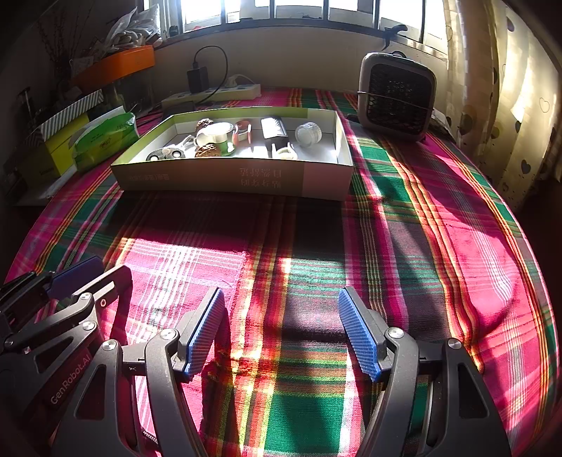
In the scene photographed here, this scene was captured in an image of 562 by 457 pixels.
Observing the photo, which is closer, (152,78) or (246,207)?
(246,207)

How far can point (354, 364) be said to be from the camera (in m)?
0.097

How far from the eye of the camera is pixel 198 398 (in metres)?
0.084

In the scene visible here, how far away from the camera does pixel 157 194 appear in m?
0.190

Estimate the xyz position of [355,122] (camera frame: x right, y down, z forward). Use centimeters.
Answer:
(13.0, -19.2, 31.5)

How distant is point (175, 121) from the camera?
0.270 metres

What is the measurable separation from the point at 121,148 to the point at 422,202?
444mm

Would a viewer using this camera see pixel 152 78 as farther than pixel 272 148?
Yes

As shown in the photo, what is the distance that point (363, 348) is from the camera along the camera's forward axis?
0.075 metres

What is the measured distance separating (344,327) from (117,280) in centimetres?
14.8

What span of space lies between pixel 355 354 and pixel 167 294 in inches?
4.76

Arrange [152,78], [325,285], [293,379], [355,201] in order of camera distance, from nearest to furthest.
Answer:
1. [293,379]
2. [325,285]
3. [355,201]
4. [152,78]

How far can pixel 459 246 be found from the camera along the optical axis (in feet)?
0.475

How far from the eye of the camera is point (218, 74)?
0.474 meters

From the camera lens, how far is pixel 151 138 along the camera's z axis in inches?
9.06

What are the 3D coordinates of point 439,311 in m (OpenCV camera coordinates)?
(0.109, 0.051, 0.110)

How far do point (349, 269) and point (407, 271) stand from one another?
0.045m

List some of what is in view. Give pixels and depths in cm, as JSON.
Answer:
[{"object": "shallow cardboard box", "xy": [232, 178], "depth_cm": 17.1}, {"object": "small heater", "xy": [395, 95], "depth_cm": 22.8}, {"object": "white round jar", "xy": [308, 134], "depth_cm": 22.6}]
